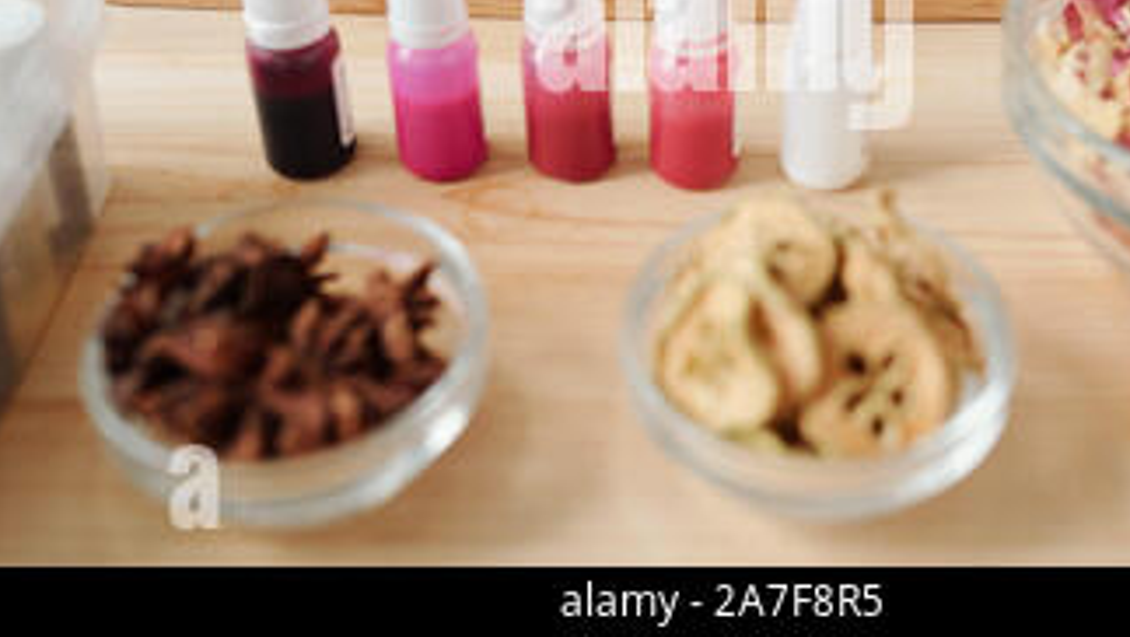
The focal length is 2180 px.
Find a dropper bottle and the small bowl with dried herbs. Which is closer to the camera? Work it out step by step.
Dropper bottle: pixel (690, 68), depth ≈ 52.3 cm
Small bowl with dried herbs: pixel (288, 362), depth ≈ 45.2 cm
Comparison: 45.2 < 52.3
Answer: small bowl with dried herbs
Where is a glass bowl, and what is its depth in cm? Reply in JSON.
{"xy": [365, 453], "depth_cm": 44.8}
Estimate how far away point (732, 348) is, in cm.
45.8
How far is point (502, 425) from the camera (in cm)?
48.6
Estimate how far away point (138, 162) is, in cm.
55.3
